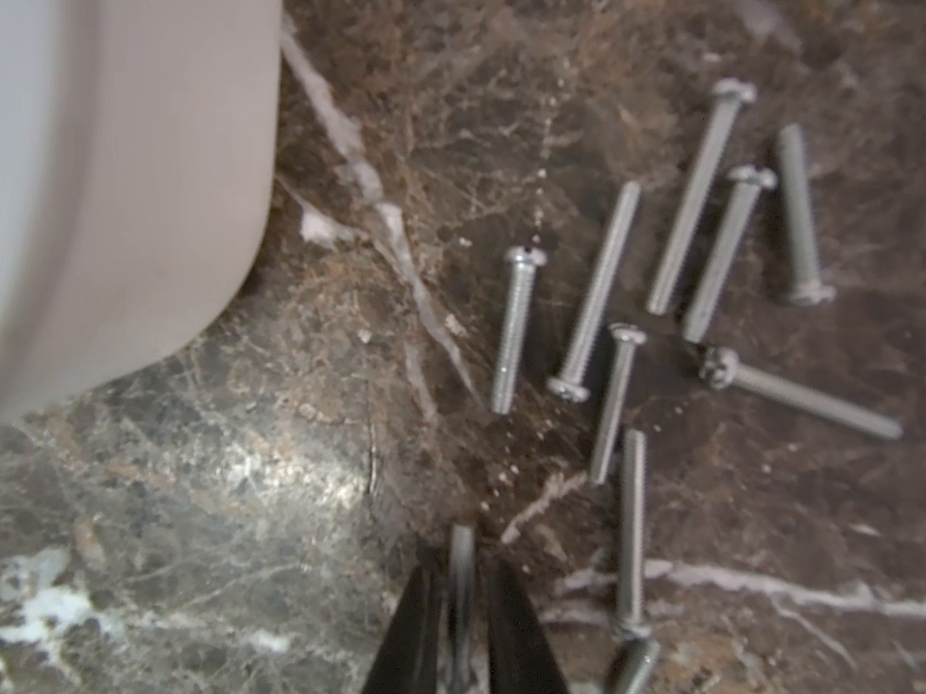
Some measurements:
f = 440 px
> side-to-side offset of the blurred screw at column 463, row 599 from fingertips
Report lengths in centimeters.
right 0.1
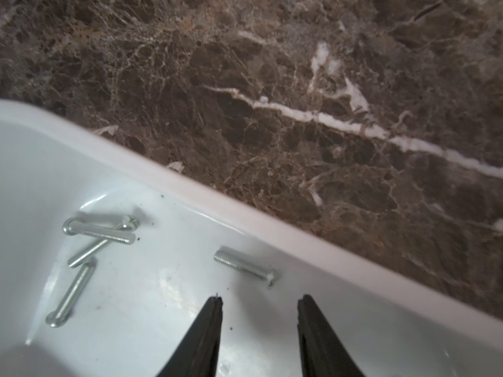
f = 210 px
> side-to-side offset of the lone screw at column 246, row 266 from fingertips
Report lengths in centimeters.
left 0.6
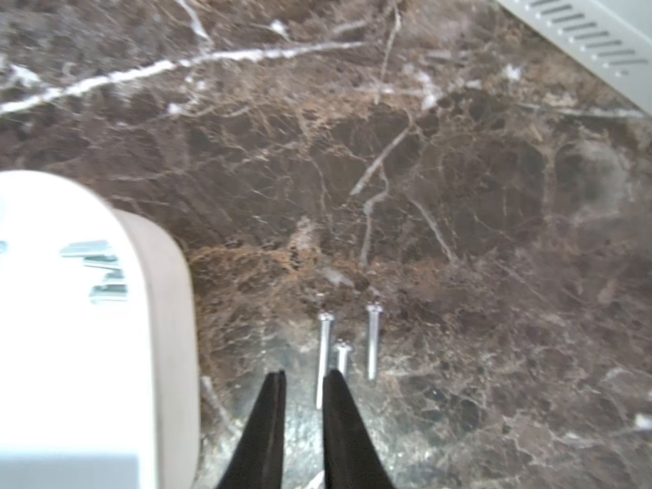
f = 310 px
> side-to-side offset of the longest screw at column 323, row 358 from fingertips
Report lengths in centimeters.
right 1.2
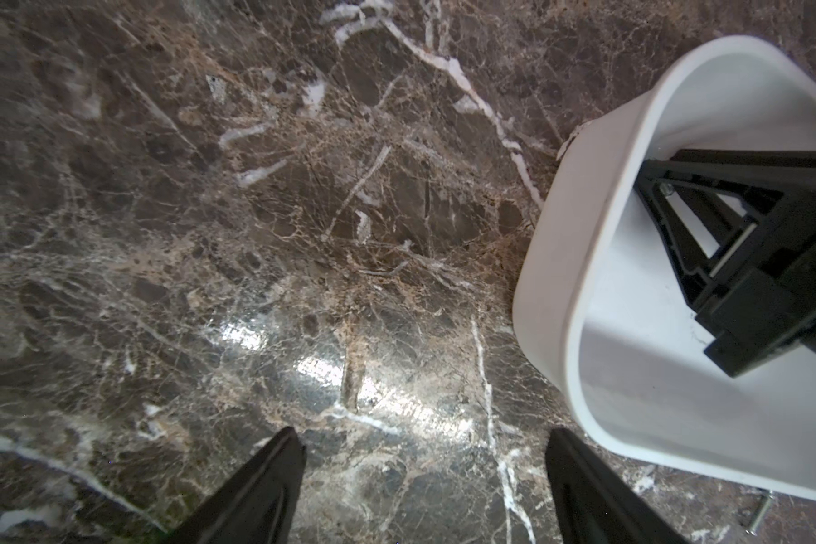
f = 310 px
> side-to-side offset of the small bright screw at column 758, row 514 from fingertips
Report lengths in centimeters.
right 29.5
